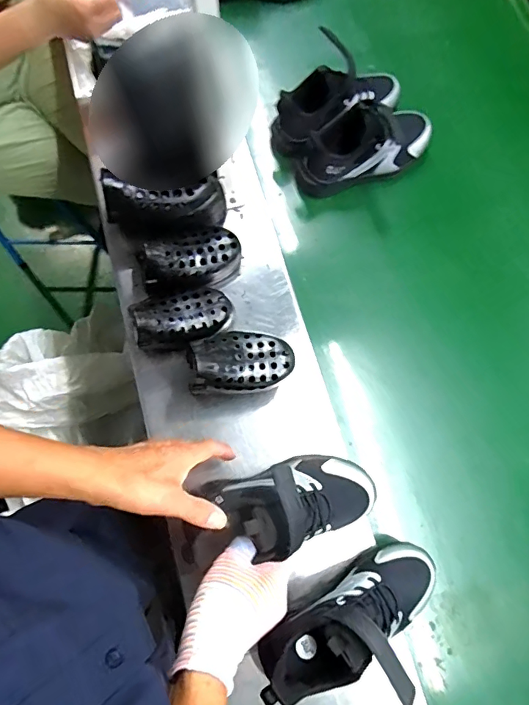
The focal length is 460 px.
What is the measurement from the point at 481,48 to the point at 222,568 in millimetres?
913

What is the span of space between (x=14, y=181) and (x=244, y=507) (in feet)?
2.779

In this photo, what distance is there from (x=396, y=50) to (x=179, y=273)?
0.566m

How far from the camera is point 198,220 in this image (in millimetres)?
632

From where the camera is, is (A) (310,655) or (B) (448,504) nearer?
(A) (310,655)

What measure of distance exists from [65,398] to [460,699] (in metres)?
0.942

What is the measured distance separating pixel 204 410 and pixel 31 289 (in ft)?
3.880

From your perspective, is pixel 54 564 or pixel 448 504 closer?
pixel 54 564

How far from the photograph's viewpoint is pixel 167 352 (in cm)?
60.9

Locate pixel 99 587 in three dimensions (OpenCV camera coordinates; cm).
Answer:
(-12.4, 17.7, 34.3)

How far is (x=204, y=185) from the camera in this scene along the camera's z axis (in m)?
0.603

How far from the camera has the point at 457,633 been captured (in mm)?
549

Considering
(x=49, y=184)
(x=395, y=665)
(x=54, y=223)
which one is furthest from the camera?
(x=54, y=223)

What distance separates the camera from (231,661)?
0.389 metres

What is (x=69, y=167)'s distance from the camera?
0.924 metres

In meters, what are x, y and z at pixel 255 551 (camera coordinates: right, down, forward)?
(-0.009, 0.200, 0.457)

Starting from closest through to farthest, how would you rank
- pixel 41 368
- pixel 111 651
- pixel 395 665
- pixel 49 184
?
1. pixel 111 651
2. pixel 395 665
3. pixel 49 184
4. pixel 41 368

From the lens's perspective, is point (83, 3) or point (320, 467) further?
point (83, 3)

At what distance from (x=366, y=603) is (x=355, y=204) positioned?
550 millimetres

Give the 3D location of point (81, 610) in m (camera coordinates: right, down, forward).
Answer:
(-0.127, 0.179, 0.317)

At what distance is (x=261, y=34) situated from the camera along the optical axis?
82.1 cm

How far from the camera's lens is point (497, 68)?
782mm

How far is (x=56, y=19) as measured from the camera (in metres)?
0.623
